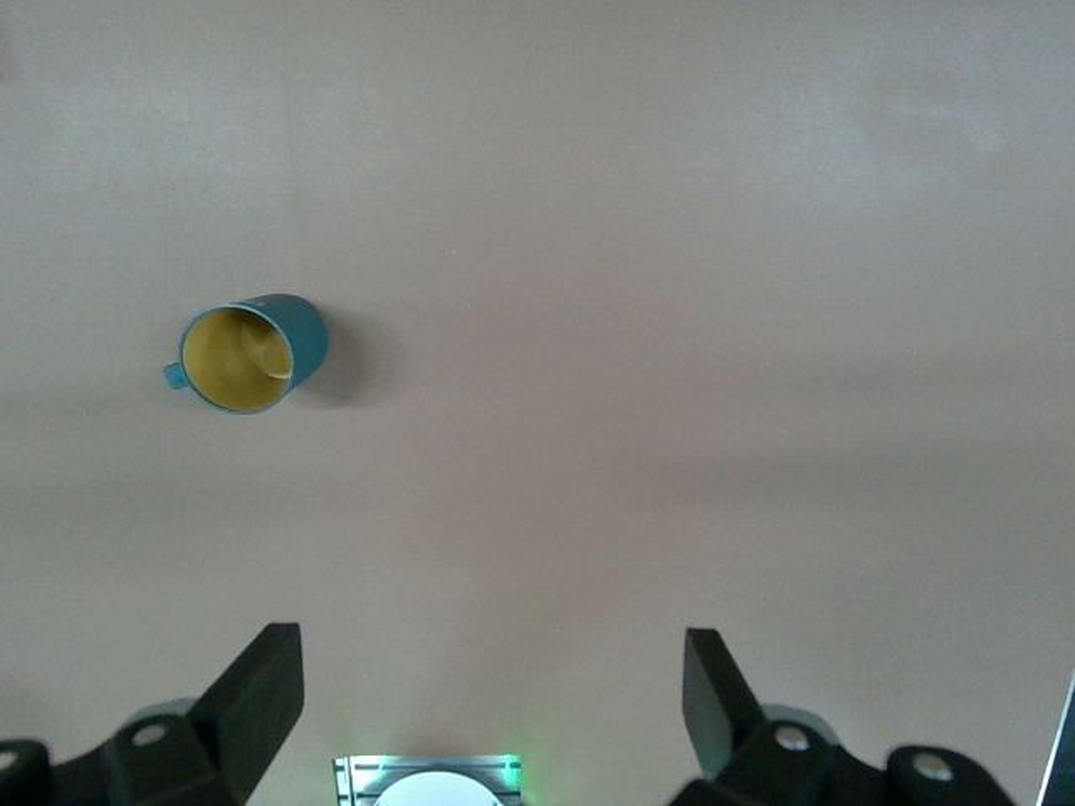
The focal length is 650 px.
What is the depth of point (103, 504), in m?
0.600
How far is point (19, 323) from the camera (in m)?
0.551
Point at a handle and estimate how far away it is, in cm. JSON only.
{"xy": [177, 378], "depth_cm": 48.2}
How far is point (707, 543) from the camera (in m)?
0.622
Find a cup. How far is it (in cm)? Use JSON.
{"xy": [247, 351], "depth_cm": 55.3}
